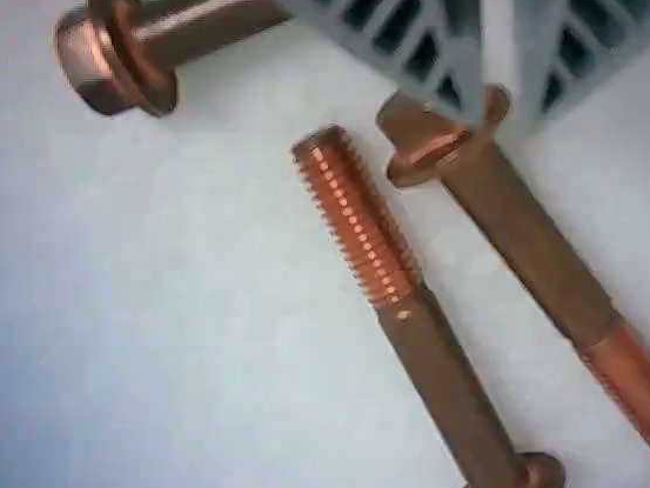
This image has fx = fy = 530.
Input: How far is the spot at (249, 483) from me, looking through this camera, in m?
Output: Estimated at 0.153m.
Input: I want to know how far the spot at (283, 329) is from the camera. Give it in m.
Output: The spot at (283, 329) sits about 0.165m away.
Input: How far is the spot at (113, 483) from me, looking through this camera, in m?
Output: Approximately 0.155m.
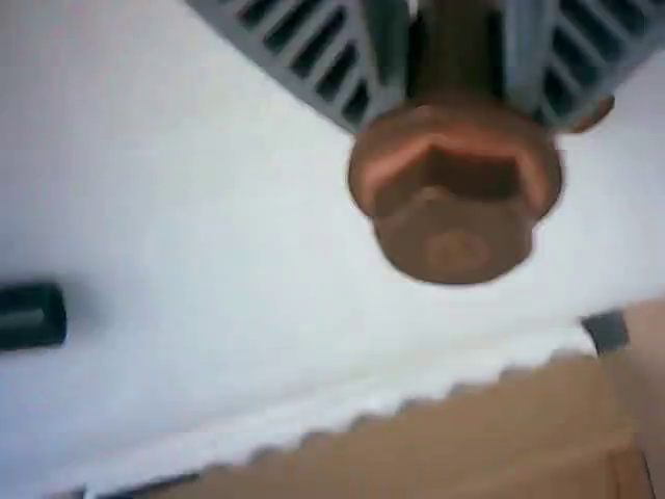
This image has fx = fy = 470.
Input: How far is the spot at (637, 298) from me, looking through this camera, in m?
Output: Estimated at 0.238m.
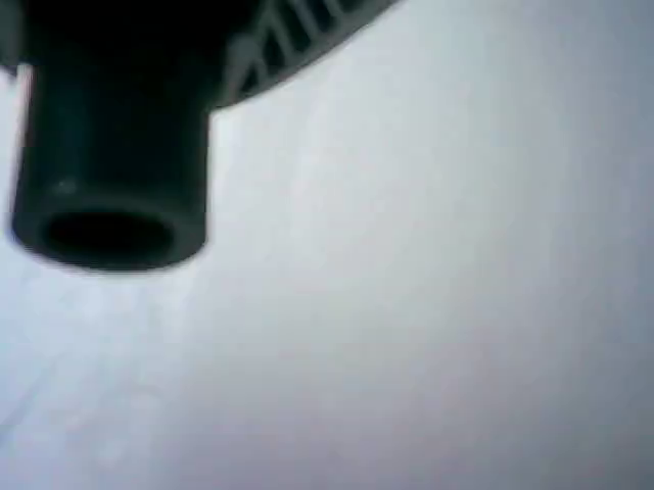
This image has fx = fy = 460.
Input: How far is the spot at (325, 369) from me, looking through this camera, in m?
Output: Estimated at 0.225m.
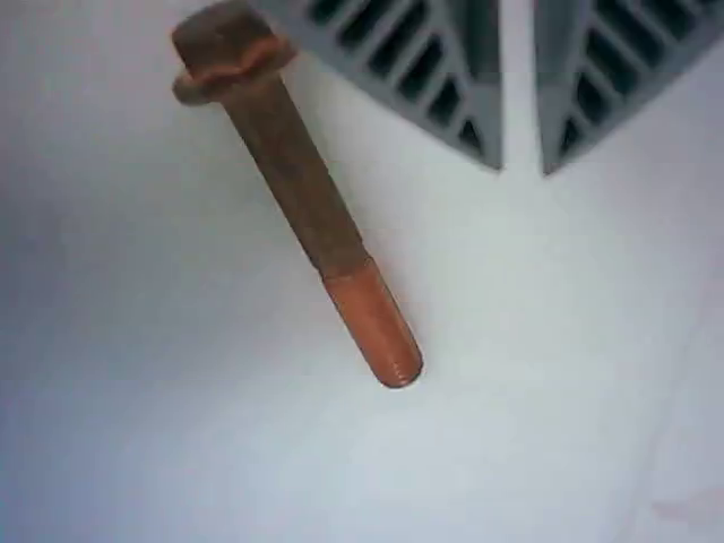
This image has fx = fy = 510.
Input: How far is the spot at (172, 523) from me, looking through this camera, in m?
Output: Estimated at 0.168m.
